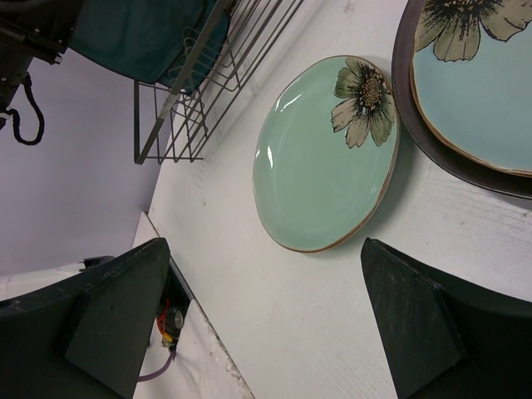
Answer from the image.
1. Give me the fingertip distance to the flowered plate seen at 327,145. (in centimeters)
21.1
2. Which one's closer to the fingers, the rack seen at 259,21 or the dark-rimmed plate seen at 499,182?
dark-rimmed plate
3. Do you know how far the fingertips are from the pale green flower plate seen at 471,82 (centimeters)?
17.8
